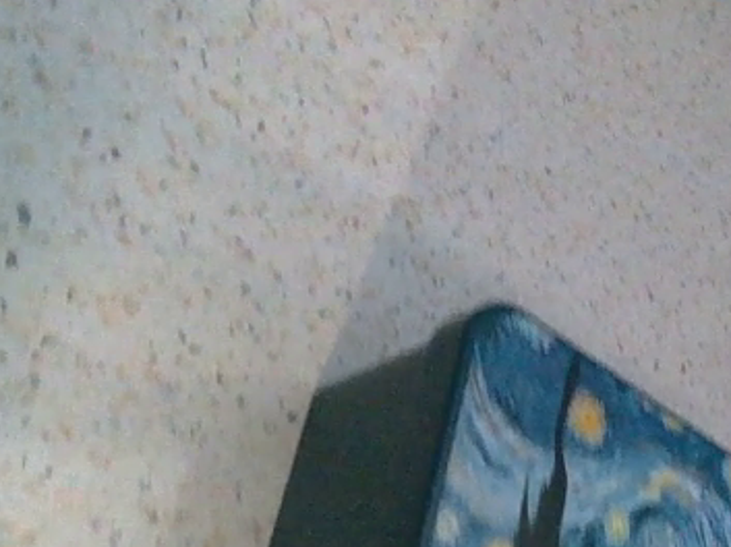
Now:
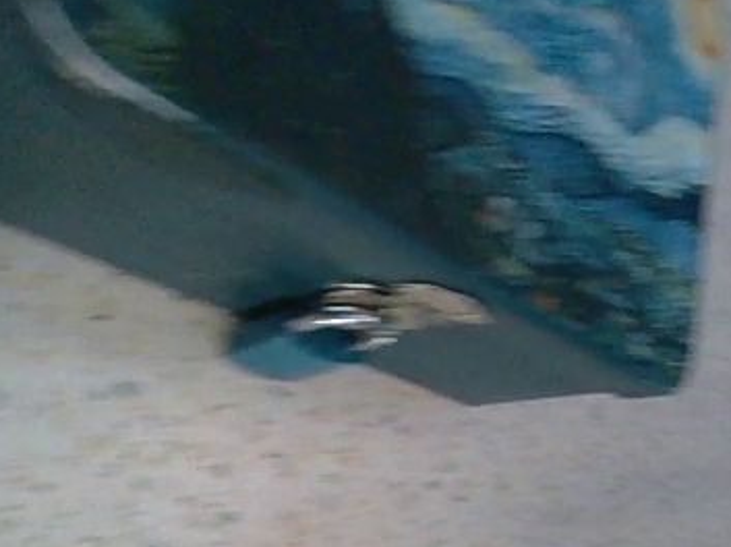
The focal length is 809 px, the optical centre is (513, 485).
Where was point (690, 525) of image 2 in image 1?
out of view
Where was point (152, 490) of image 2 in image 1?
out of view
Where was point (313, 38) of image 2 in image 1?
out of view
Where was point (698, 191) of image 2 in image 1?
out of view
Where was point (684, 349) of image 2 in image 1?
out of view
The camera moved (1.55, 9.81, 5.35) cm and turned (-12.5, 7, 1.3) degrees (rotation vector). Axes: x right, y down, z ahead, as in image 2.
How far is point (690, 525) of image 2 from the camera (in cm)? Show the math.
Same point in image 1: out of view, so can't triangulate
Depth by eye ~ 37.9 cm
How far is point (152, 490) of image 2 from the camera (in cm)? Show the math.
Same point in image 1: out of view, so can't triangulate
Depth by eye ~ 18.4 cm
